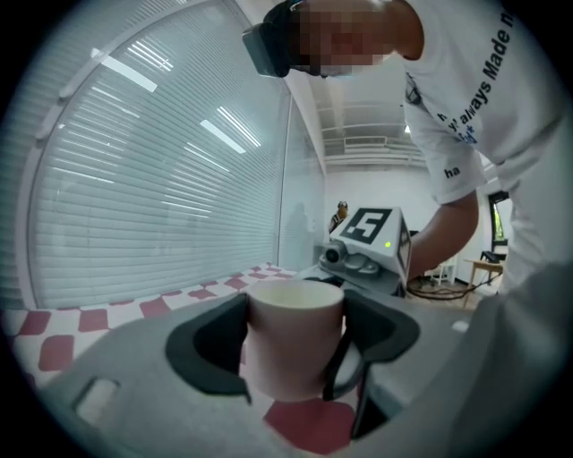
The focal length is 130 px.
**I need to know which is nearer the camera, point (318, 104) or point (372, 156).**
point (318, 104)

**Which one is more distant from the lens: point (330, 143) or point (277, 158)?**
point (330, 143)

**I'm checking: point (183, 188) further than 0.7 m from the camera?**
no

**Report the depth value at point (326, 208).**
3.17 m

